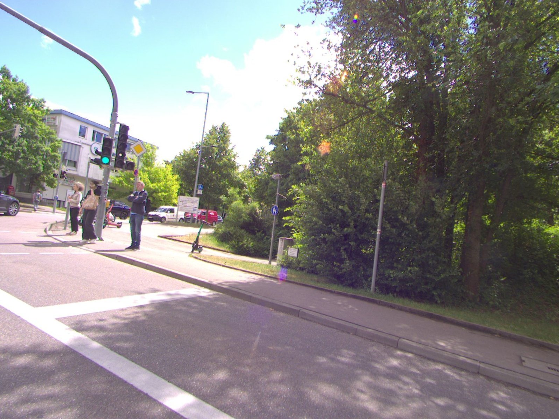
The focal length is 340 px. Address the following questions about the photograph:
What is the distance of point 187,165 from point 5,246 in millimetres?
19080

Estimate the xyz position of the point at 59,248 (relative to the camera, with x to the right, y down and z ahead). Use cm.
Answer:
(-568, 97, 908)

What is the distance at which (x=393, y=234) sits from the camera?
27.3ft

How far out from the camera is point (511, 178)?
907cm

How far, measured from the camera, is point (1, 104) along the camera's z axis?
3521cm

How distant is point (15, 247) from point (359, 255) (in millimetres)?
8482

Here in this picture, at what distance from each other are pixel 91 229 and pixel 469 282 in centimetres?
1054

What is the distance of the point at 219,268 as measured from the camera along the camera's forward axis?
8861 mm

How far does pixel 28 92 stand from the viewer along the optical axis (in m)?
31.7

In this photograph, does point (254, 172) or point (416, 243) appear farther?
point (254, 172)

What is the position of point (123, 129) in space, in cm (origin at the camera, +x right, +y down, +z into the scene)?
(-487, -241, 1103)

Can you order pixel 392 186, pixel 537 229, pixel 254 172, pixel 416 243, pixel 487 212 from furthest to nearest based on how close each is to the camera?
pixel 254 172, pixel 537 229, pixel 487 212, pixel 392 186, pixel 416 243

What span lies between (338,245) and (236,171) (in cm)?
2247

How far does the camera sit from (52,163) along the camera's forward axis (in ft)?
113

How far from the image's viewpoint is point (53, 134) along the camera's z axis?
119ft

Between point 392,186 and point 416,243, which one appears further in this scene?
point 392,186

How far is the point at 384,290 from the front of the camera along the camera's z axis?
8622mm

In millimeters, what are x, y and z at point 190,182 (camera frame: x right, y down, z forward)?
(-7111, -2082, 27802)

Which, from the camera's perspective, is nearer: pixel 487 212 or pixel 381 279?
pixel 381 279

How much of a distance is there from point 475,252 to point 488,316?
1910mm

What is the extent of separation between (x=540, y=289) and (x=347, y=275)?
605 cm

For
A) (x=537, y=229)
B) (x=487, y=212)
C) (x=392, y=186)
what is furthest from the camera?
(x=537, y=229)

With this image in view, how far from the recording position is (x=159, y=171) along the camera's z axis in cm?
4800
